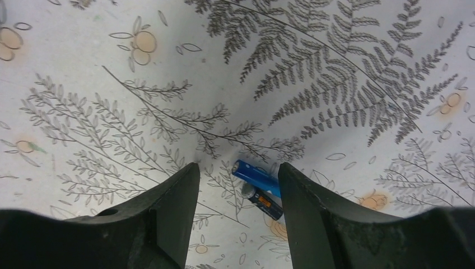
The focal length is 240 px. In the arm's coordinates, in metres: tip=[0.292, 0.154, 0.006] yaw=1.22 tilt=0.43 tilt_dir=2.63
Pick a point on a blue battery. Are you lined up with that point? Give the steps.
Blue battery: at (245, 171)
Going straight down, the gripper lands at: (238, 166)
Gap right in the picture ≈ 0.004 m
Gap up in the picture ≈ -0.001 m
Picture right, in the arm's axes = (cos(yaw), sin(yaw)) = (cos(1.22), sin(1.22)) = (0.344, 0.939)
Picture up, in the arm's axes = (-sin(yaw), cos(yaw)) = (-0.939, 0.344)
Move = gap right × picture right + gap up × picture up = 0.004 × (0.344, 0.939) + (-0.001) × (-0.939, 0.344) = (0.002, 0.003) m
Target = tip + move = (0.292, 0.154) + (0.002, 0.003) = (0.294, 0.157) m
Distance to move = √(0.002² + 0.003²) = 0.004 m
Lined up (within 0.02 m)? 0.004 < 0.02, so yes
